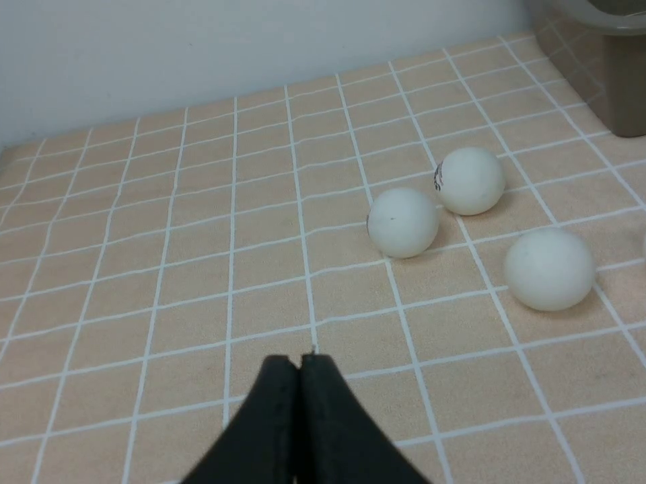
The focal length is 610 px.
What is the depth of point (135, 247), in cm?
42.0
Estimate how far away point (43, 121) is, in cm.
59.3
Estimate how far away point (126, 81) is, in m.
0.57
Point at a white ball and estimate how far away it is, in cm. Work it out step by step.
Location: (401, 219)
Opposite edges: (367, 223), (437, 223)
Size in the image = 437 - 367 = 70 px
Real size ≈ 3.8 cm
Depth = focal length * real size / size in the image = 610 * 3.8 / 70 = 33.1 cm
